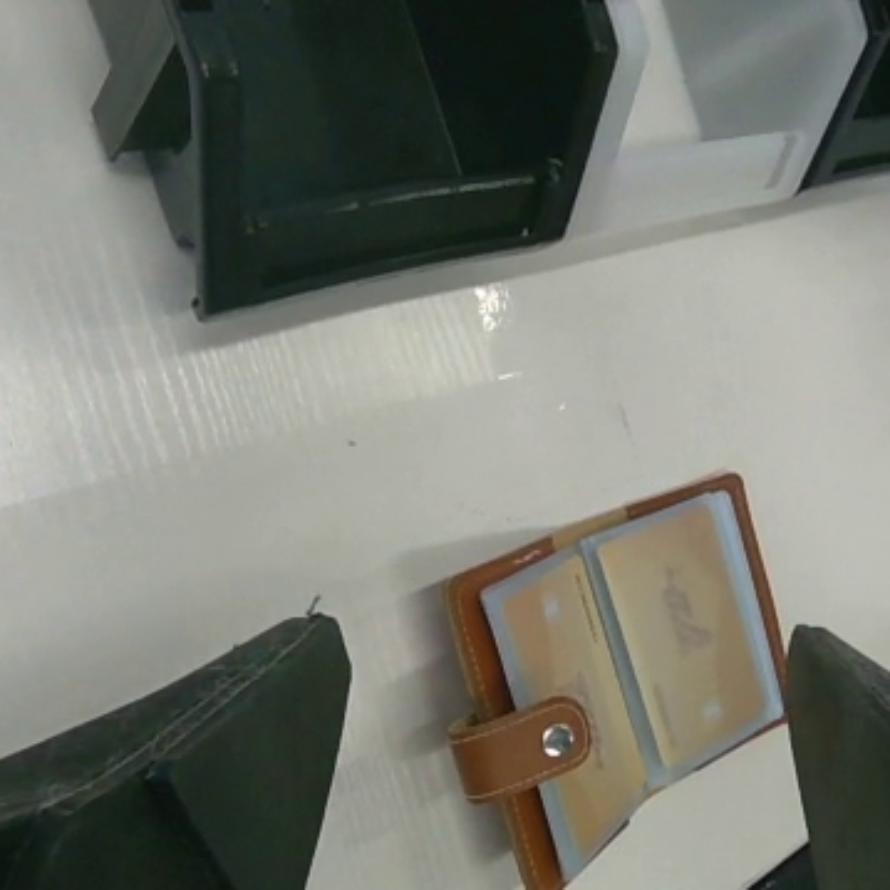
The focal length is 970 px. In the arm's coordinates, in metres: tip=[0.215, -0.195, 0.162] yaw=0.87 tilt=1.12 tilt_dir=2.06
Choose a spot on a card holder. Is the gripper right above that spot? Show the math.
Card holder: at (509, 749)
Spot straight below the gripper: (248, 629)
Gap right in the image ~ 0.060 m
Gap up in the image ~ -0.033 m
Image right, in the arm's axes = (cos(yaw), sin(yaw)) = (cos(0.87), sin(0.87)) = (0.645, 0.764)
Image up, in the arm's axes = (-sin(yaw), cos(yaw)) = (-0.764, 0.645)
Move = gap right * image right + gap up * image up = 0.060 * (0.645, 0.764) + (-0.033) * (-0.764, 0.645) = (0.064, 0.025) m
Goal = tip + move = (0.215, -0.195) + (0.064, 0.025) = (0.279, -0.170) m
Distance to move = sqrt(0.064**2 + 0.025**2) = 0.069 m
Lined up (within 0.02 m)? 0.069 >= 0.02, so no
